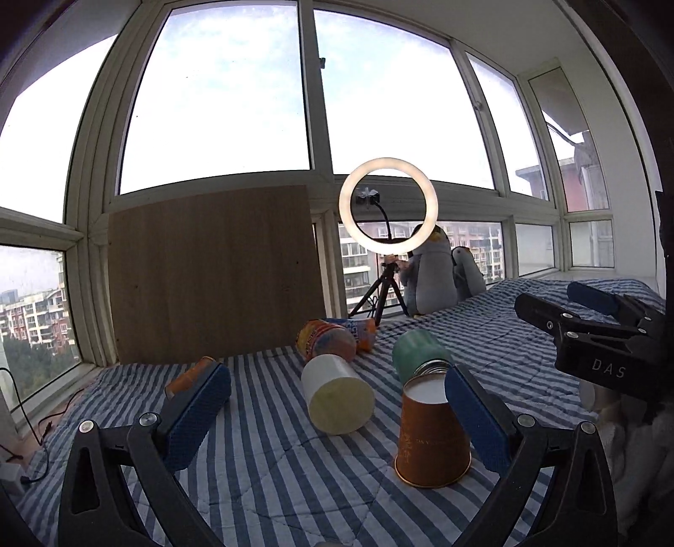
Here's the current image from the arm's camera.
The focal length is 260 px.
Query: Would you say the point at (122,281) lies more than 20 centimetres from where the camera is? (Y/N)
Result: Y.
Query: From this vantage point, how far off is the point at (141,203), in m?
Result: 0.498 metres.
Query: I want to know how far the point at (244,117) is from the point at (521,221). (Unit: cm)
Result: 125.5 centimetres.
